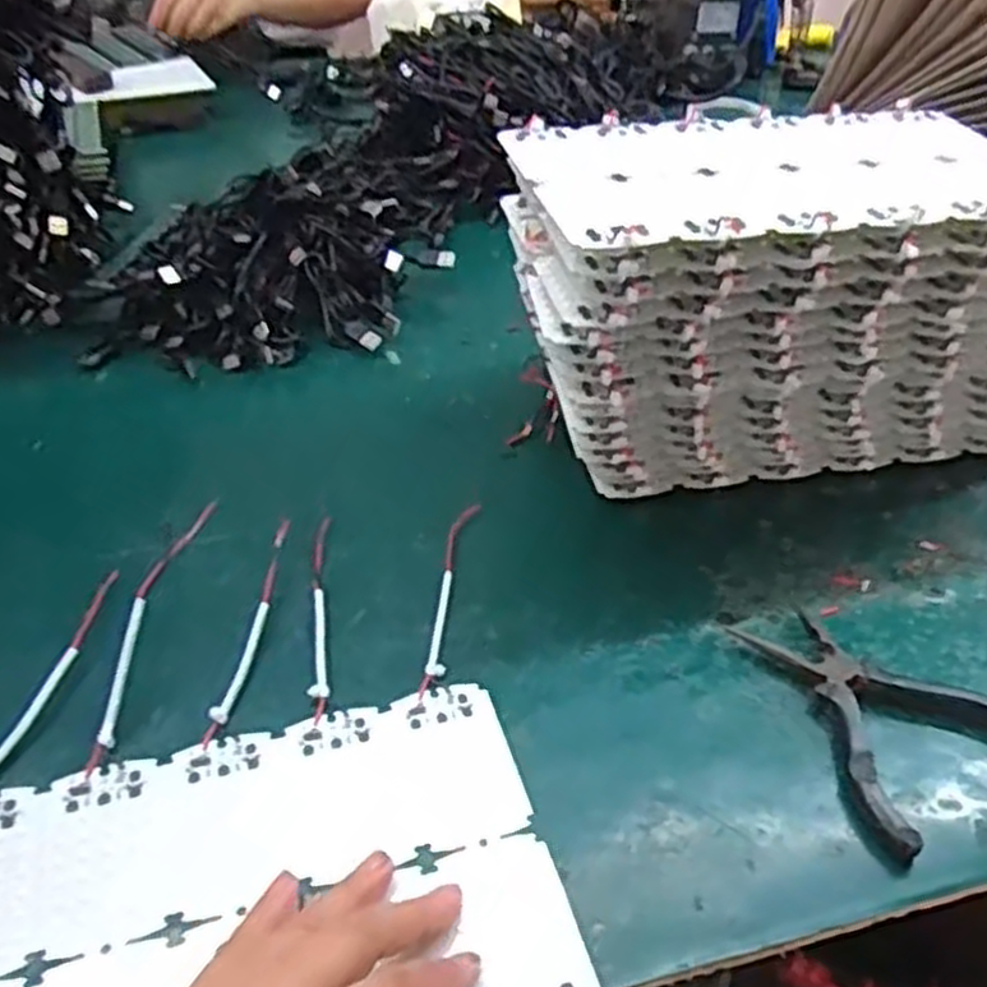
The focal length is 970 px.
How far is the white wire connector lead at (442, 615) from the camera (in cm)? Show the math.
Opposite edges: (465, 509), (423, 701)
True span ~ 10.7 cm
Apparent span = sqrt((465 - 423)**2 + (701 - 509)**2) = 197 px
Depth = focal length * true span / apparent span = 970 * 10.7 / 197 = 52.7 cm
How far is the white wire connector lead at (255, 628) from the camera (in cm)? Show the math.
Opposite edges: (289, 522), (205, 752)
True span ~ 12.7 cm
Apparent span = sqrt((289 - 205)**2 + (752 - 522)**2) = 245 px
Depth = focal length * true span / apparent span = 970 * 12.7 / 245 = 50.3 cm
